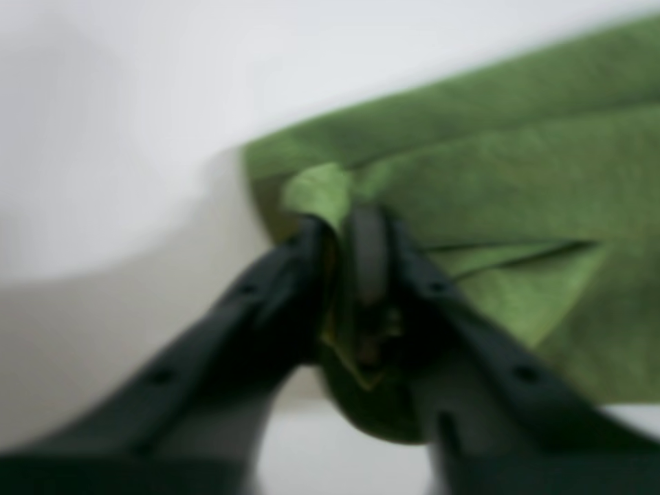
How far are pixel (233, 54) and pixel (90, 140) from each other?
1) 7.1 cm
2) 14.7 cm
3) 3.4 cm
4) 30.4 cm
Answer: 1
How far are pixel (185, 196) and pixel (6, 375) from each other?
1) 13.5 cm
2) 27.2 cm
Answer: 1
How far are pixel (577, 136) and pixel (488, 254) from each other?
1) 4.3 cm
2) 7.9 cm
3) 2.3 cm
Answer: 1
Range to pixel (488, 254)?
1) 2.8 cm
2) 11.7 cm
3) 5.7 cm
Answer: 2
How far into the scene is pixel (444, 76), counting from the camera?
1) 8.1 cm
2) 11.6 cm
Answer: 2
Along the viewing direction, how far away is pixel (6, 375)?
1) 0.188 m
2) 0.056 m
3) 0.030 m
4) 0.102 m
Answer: 1
